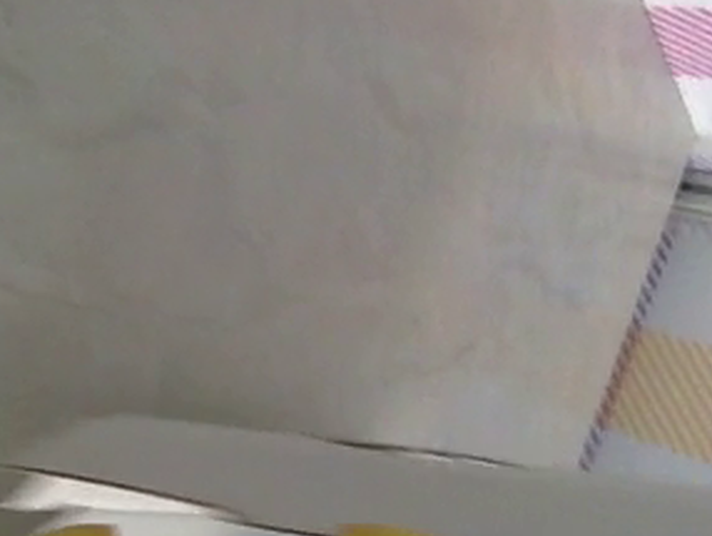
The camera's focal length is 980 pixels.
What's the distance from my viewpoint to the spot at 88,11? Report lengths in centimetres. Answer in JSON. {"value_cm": 27.2}
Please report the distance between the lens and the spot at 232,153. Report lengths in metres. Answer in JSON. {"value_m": 0.340}
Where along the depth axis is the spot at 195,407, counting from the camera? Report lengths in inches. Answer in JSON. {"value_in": 14.1}
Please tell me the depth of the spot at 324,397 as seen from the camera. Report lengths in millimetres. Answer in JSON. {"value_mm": 430}
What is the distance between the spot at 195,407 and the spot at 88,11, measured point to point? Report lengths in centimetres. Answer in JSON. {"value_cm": 15.2}
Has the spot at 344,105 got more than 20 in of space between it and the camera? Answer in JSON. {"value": false}
